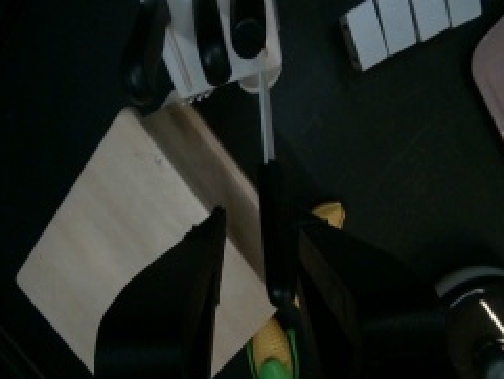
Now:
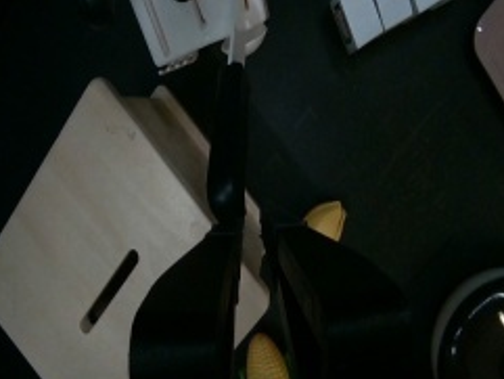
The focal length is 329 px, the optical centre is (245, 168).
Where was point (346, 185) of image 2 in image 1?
[346, 187]
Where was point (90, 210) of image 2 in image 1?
[121, 223]
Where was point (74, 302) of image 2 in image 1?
[107, 298]
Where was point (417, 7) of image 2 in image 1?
[420, 36]
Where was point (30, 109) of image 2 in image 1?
[49, 103]
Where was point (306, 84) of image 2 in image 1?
[313, 94]
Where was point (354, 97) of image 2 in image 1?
[357, 108]
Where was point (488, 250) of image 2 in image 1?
[470, 249]
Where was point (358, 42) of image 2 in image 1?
[364, 65]
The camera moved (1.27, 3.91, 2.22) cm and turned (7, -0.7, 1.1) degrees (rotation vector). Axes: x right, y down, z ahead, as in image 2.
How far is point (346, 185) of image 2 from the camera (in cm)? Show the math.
In image 1: (346, 187)
Lens distortion: small
Corrected for the turn = (346, 187) rotated by (-7, 0.7, -1.1) degrees = (353, 226)
Parallax in y = 226 - 185 = 41 px
Pixels from centre = 226 - 168 = 58 px
Depth = (focal length * move down - pixels from centre * move ahead) / parallax = (329 * 3.91 - 58 * 2.22) / 41 = (1286.39 - 128.76) / 41 = 1157.63 / 41 = 28.2 cm
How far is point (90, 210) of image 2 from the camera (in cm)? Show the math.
In image 1: (121, 223)
Lens distortion: small, but non-square pixels can throw off triangulation
Depth: about 20.3 cm
